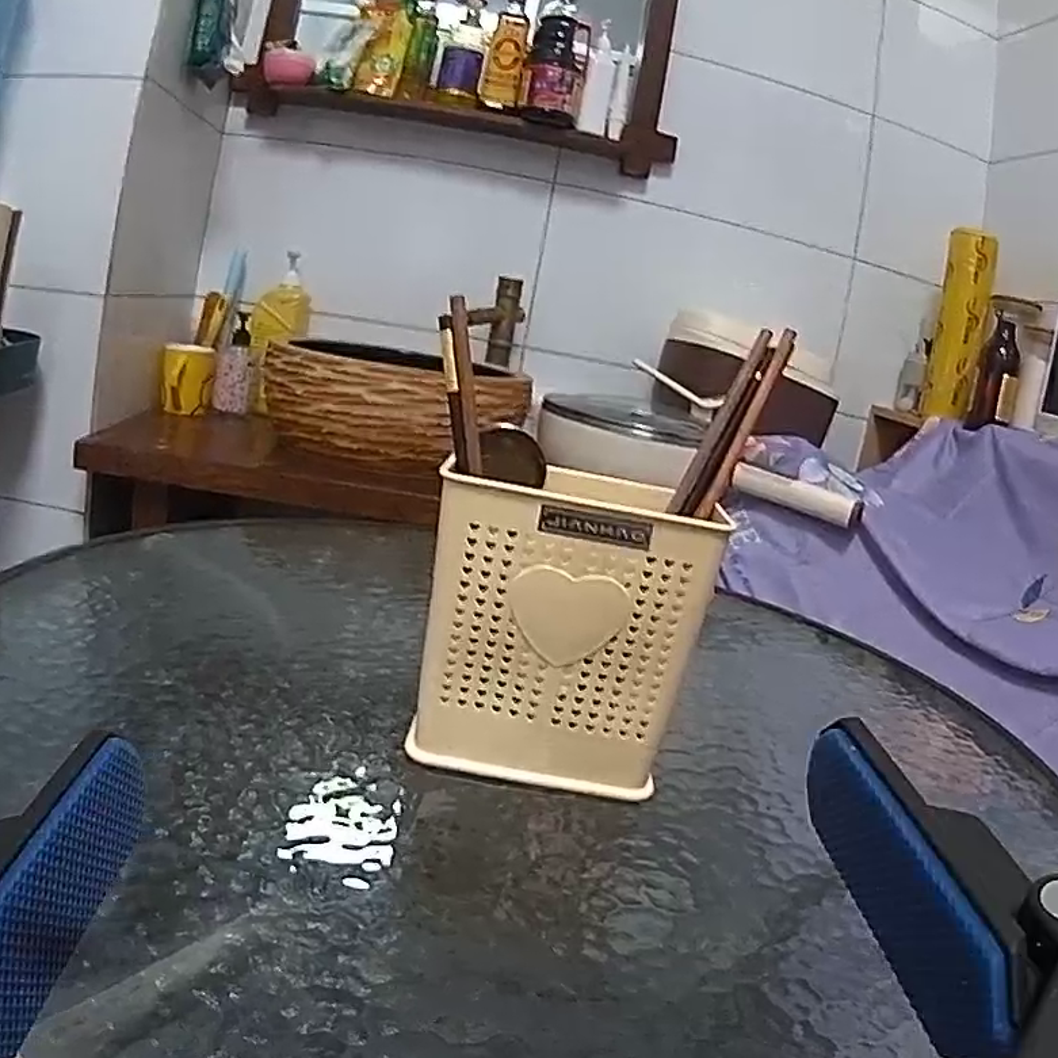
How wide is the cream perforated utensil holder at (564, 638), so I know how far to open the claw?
Somewhere near 13.0 centimetres.
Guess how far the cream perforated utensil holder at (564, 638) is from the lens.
39.5 centimetres, roughly.
